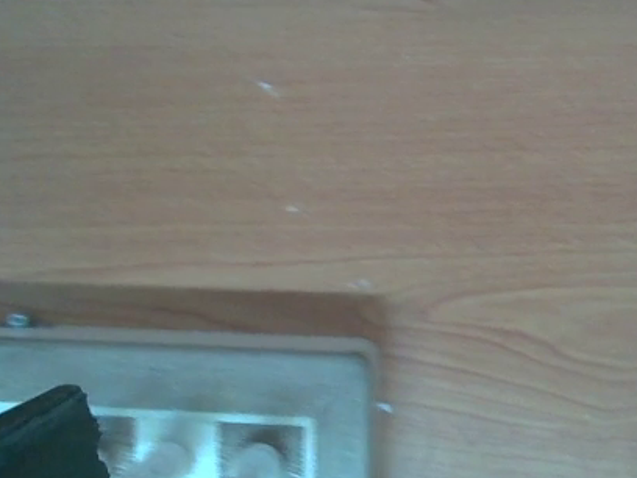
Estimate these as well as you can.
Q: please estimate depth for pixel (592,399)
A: 21.7 centimetres
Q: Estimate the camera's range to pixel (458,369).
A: 22.7 centimetres
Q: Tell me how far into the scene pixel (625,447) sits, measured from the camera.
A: 21.6 centimetres
